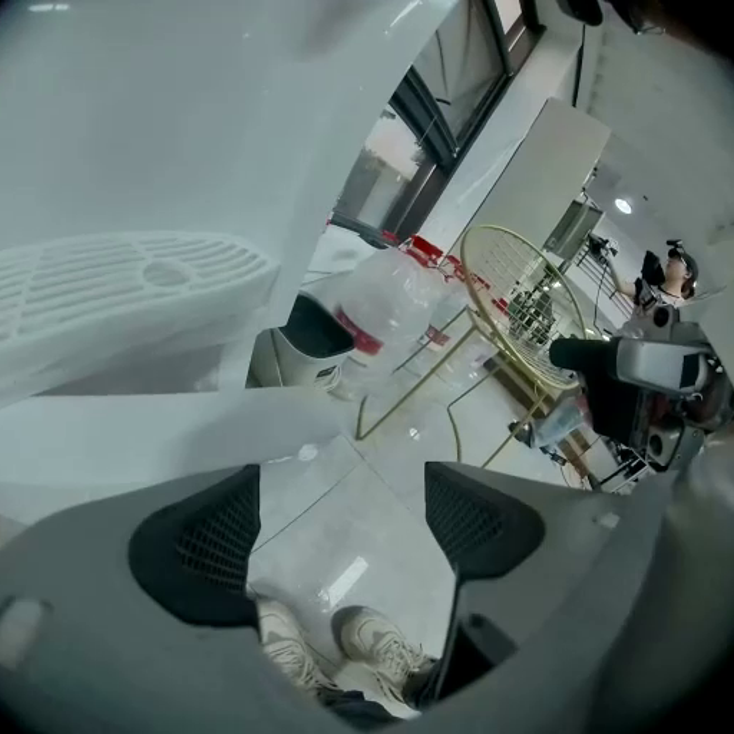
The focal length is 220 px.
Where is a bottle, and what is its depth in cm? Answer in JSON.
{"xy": [386, 301], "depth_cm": 51.1}
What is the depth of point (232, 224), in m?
0.10
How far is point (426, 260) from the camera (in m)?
0.50
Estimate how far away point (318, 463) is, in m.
0.51
